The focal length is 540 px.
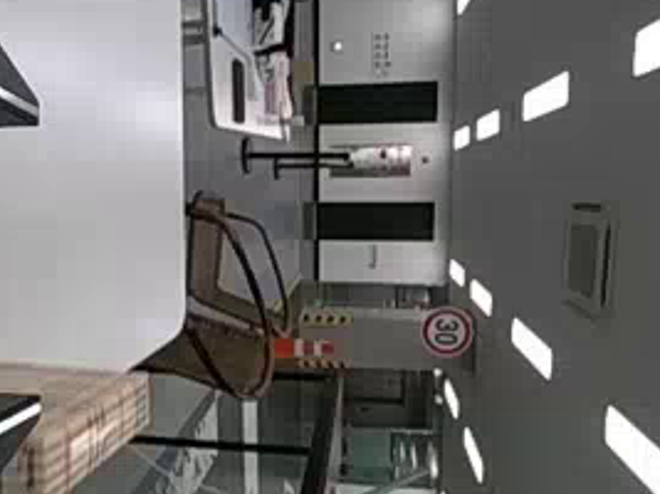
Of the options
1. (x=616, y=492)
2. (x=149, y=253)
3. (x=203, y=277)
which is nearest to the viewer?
(x=149, y=253)

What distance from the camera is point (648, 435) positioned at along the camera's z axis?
3.302 m

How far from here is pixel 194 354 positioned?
4.917ft

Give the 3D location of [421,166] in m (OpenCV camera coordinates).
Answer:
(1.599, -1.441, 9.890)

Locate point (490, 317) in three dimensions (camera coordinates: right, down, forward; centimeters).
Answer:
(198.7, 88.8, 696.9)

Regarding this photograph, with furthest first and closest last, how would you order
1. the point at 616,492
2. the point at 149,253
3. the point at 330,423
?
the point at 616,492 → the point at 330,423 → the point at 149,253

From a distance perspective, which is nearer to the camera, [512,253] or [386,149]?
[512,253]

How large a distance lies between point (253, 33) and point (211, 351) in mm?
943

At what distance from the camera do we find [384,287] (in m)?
10.242

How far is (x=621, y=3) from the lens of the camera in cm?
380.1

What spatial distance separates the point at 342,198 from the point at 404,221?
1198mm

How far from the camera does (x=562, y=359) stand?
464.0cm

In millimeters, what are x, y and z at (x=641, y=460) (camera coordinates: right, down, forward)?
(1809, 1256, 3311)

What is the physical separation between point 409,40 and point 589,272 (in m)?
6.703

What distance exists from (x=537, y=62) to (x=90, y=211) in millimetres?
5746

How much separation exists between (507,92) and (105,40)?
660.6 centimetres

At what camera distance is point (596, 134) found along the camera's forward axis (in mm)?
4099

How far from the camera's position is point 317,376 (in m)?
2.115

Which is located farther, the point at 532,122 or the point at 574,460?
the point at 532,122

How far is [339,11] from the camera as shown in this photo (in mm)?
9627

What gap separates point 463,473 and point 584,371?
4653mm

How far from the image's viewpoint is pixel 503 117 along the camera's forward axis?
661.7 cm

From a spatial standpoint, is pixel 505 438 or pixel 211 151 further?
pixel 505 438
